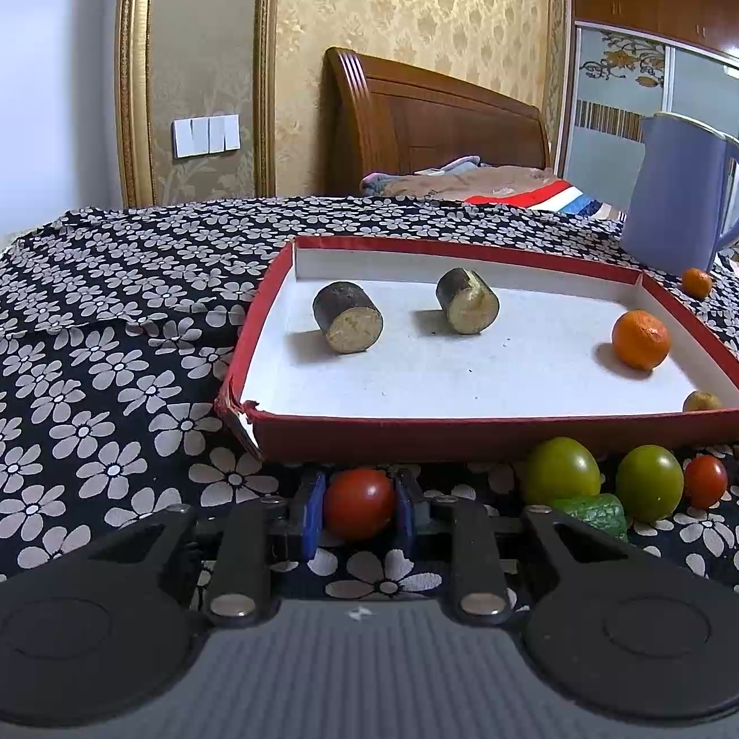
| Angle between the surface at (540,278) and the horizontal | 80 deg |
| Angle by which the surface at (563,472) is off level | 30 deg |
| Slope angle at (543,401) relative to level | 2 deg |
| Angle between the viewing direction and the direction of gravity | 55 deg |
